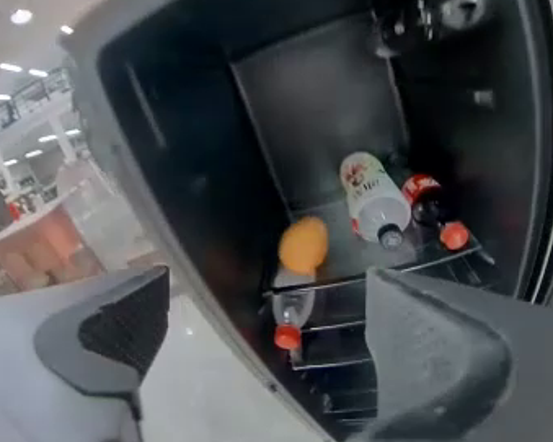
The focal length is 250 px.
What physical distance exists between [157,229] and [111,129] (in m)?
0.101

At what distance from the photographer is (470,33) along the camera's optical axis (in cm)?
13.8

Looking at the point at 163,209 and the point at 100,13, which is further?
the point at 163,209

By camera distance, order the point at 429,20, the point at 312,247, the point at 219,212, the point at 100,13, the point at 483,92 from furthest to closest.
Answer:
the point at 312,247, the point at 219,212, the point at 483,92, the point at 429,20, the point at 100,13

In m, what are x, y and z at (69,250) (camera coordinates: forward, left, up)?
(1.604, 1.551, -0.319)

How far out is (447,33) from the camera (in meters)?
0.150

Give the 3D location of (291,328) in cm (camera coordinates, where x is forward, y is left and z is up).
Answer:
(35.0, -2.1, -14.9)

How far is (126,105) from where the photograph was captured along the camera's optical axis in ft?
0.584

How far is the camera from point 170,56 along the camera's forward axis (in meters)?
0.222

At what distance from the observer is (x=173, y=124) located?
9.48 inches

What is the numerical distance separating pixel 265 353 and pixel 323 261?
0.545 ft

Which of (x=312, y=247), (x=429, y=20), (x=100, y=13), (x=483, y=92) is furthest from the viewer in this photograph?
(x=312, y=247)

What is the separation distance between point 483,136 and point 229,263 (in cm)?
32.9

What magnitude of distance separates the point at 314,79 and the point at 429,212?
0.977ft

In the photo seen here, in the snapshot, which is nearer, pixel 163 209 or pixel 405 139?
pixel 163 209

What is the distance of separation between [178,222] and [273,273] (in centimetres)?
21.8

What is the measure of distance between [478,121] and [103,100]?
36.0 centimetres

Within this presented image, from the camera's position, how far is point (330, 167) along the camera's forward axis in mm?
497

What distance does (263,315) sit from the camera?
0.388m

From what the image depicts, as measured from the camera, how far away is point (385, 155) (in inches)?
18.02

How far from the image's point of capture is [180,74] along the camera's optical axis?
25.2 cm

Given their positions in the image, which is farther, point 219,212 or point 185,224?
point 219,212

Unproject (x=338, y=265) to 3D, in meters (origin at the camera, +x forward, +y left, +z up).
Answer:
(0.403, -0.097, -0.072)
